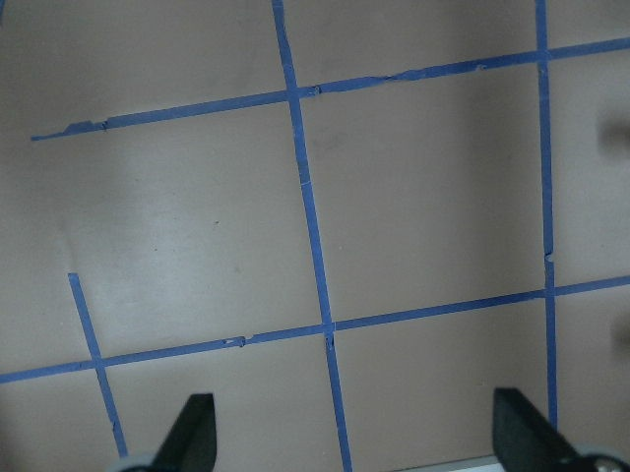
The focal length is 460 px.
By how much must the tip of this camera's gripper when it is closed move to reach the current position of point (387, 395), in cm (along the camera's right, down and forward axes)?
(6.6, 12.0, 35.0)

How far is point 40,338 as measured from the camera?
1.570ft

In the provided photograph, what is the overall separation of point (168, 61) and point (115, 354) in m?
0.304

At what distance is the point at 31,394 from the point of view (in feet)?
1.619

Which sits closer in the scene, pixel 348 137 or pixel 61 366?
pixel 348 137

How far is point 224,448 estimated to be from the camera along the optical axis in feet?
1.700

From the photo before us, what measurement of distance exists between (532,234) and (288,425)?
334mm

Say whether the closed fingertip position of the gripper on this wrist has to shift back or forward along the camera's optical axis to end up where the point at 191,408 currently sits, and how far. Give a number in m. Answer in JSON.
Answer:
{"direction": "back", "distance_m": 0.027}

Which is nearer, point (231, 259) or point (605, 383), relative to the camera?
point (231, 259)

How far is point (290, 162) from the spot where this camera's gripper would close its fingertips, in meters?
0.316

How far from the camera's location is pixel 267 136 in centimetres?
43.9

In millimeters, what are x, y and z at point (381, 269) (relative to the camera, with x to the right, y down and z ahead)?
(67, 35, 475)

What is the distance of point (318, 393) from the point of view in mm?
506

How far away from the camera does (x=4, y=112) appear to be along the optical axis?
42.6cm

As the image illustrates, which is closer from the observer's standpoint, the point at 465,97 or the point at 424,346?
the point at 465,97

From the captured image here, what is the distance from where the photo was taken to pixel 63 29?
1.350ft

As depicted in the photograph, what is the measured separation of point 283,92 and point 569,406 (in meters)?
0.470

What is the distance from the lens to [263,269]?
0.470 meters

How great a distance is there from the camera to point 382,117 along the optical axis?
43.9 centimetres

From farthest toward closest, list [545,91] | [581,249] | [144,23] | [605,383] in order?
[605,383]
[581,249]
[545,91]
[144,23]

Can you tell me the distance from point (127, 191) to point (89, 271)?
94 millimetres

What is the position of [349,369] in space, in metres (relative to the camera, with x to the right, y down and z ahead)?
(0.036, 0.146, 0.500)

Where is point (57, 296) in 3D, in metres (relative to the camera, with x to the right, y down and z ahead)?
(-0.266, 0.062, 0.469)

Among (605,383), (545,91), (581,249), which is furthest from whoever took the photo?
(605,383)

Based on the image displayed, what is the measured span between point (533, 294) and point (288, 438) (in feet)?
1.023

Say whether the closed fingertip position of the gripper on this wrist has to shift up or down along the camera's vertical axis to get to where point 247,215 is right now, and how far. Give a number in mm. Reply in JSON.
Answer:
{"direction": "up", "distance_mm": 78}

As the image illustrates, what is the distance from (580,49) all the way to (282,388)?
1.492 ft
